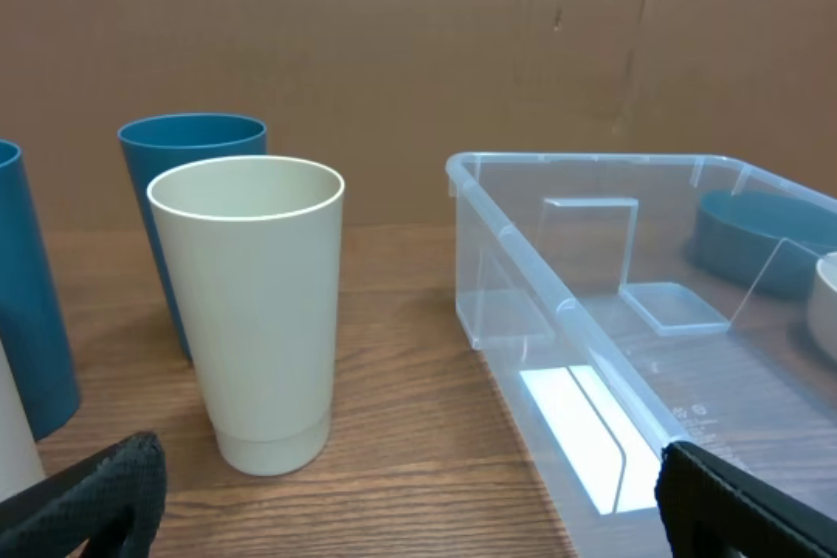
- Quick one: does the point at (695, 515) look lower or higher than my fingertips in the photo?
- Lower.
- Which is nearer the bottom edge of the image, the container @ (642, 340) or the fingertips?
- The fingertips.
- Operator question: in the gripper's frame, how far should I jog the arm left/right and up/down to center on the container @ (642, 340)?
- Right: 19.3 cm and down: 16.2 cm.
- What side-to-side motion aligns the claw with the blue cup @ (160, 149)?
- Left: 14.6 cm.
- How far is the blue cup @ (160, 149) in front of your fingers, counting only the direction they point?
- ~21.9 cm.
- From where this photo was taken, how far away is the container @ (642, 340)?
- ~42.9 cm.
